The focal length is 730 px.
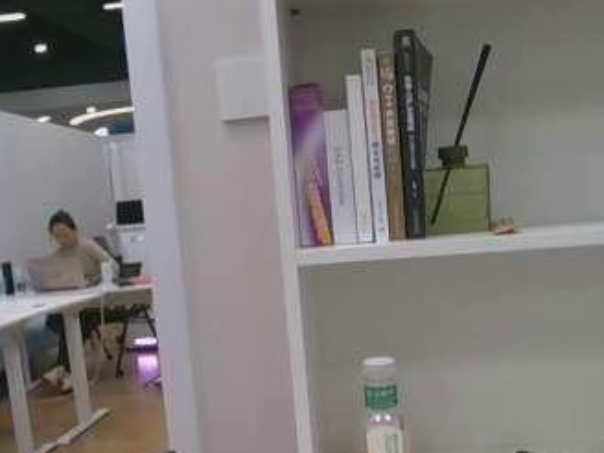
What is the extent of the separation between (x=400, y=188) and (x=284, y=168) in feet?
0.502

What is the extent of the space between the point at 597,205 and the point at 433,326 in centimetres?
30.4

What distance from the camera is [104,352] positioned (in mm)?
5512

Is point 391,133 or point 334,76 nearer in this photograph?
point 391,133

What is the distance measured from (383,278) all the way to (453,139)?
23.5 centimetres

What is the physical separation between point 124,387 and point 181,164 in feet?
13.067

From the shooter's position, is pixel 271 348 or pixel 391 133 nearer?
pixel 391 133

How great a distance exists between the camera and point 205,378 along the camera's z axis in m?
1.165

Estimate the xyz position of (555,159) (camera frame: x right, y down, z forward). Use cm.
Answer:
(37.7, -9.9, 108.7)

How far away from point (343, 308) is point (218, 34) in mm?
462

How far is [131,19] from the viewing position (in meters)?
1.129

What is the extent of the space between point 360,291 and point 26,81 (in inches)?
237.15

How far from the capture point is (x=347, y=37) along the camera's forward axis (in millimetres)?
1109

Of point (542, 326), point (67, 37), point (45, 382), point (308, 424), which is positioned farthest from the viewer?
point (67, 37)

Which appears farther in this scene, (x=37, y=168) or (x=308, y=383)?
(x=37, y=168)

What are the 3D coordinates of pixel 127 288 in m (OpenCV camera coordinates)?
(-1.050, 0.377, 4.369)

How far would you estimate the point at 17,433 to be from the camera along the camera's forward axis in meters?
3.342

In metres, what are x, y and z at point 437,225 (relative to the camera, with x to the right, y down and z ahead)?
(0.183, 0.000, 0.985)

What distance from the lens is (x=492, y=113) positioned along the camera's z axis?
3.588 ft

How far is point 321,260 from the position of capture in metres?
0.884

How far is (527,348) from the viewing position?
1100mm

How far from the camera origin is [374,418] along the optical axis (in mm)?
870

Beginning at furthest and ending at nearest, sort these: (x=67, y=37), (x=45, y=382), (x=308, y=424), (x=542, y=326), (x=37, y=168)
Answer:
1. (x=67, y=37)
2. (x=37, y=168)
3. (x=45, y=382)
4. (x=542, y=326)
5. (x=308, y=424)
